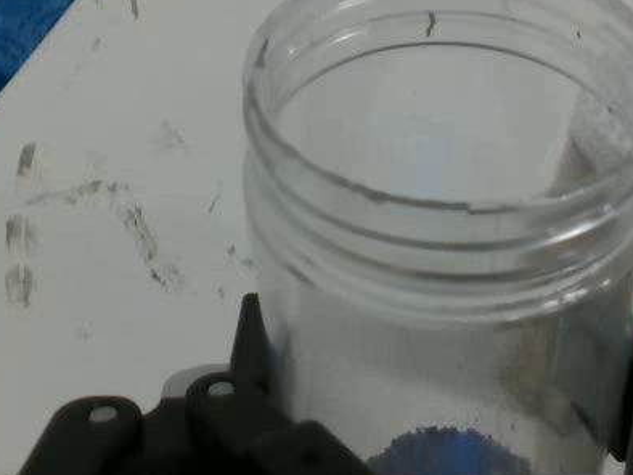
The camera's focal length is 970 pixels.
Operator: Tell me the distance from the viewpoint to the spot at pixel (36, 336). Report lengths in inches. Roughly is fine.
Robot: Approximately 14in
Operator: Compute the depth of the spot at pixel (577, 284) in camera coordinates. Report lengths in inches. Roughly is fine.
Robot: Approximately 6in
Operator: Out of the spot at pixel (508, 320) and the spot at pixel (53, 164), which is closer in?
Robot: The spot at pixel (508, 320)
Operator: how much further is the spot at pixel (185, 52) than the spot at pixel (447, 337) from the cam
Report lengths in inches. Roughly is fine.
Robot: Approximately 15in
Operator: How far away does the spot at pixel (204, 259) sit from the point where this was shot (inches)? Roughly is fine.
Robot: Approximately 16in
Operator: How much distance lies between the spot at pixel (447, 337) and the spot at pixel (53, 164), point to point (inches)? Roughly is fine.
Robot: Approximately 13in
